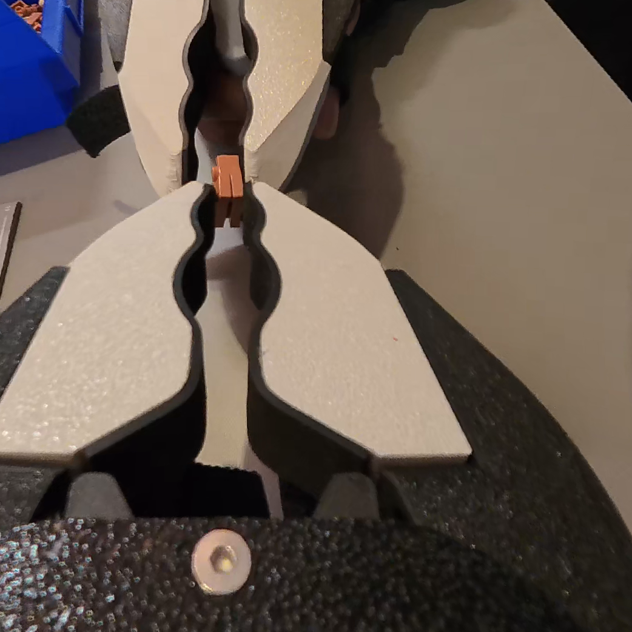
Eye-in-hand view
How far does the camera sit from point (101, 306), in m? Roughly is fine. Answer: around 0.08 meters
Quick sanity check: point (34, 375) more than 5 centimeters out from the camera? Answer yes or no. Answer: yes
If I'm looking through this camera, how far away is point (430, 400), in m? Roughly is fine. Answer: around 0.08 meters
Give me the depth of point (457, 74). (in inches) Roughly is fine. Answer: around 11 inches
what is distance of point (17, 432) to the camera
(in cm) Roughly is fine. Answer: around 6 centimeters
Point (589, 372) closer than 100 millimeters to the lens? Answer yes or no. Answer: no
